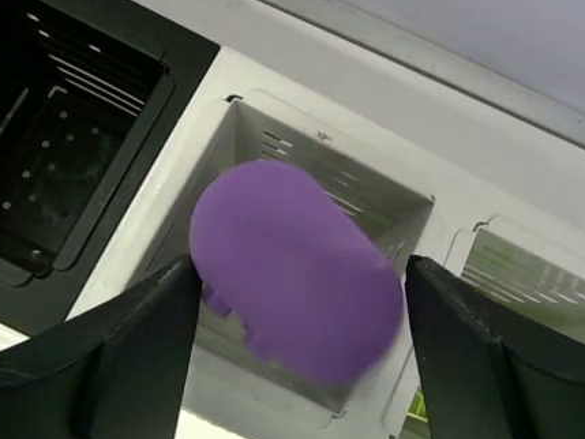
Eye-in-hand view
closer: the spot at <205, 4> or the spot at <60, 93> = The spot at <60, 93>.
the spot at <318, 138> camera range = 174 millimetres.
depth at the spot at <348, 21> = 337 millimetres.
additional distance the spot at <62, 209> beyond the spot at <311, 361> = 122 millimetres.
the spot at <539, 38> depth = 303 millimetres.
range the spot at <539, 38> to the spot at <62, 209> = 277 millimetres.
